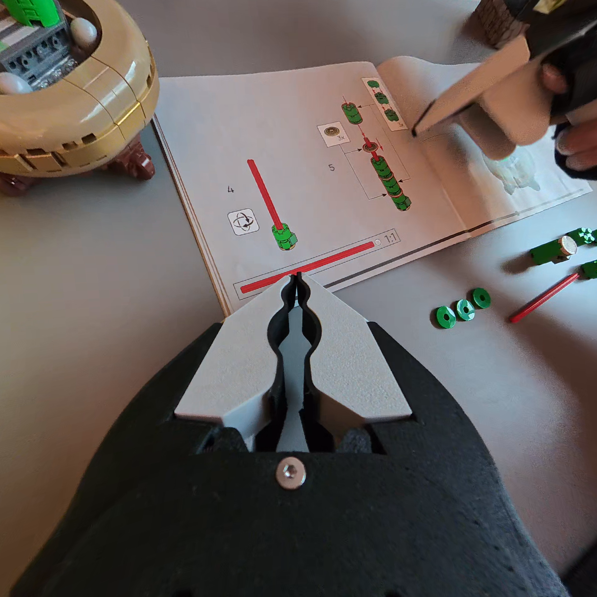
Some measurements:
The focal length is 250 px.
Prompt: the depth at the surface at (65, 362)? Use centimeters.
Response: 11.8 cm

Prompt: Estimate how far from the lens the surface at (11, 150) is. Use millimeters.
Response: 93 mm

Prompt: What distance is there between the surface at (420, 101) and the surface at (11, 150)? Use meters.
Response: 0.285 m

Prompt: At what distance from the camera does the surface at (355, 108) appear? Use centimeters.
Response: 20.6 cm

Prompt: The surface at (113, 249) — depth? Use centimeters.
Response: 13.6 cm

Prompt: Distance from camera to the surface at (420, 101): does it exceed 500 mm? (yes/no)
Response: No

